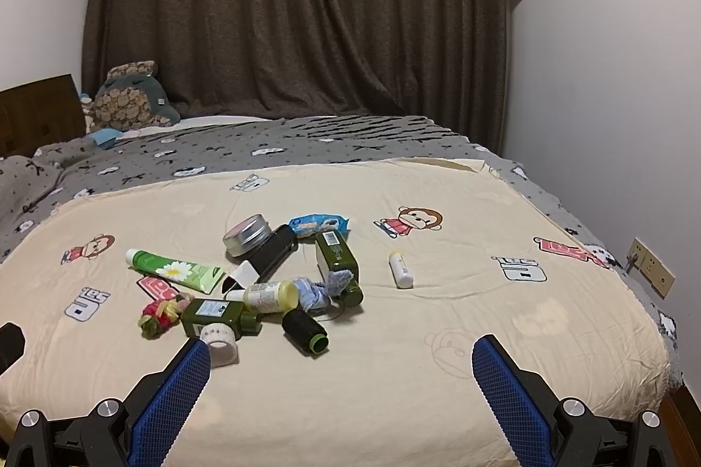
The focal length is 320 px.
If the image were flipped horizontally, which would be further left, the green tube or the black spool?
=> the black spool
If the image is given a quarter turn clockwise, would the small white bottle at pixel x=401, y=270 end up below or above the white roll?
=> below
